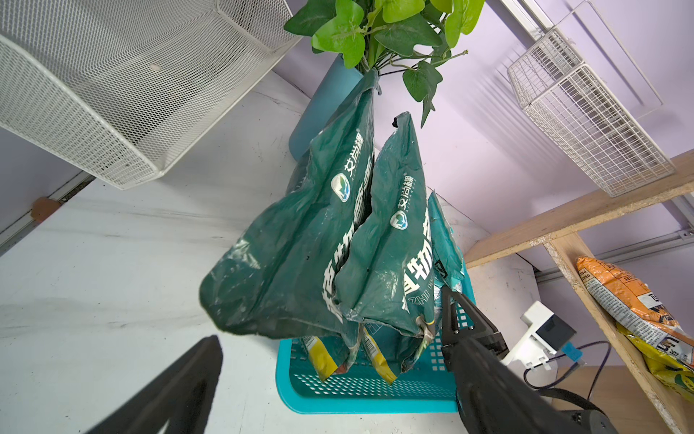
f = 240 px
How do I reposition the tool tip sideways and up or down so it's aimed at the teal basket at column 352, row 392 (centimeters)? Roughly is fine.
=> 1cm right; 21cm down.
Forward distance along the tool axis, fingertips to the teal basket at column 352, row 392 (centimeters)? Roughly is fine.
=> 10cm.
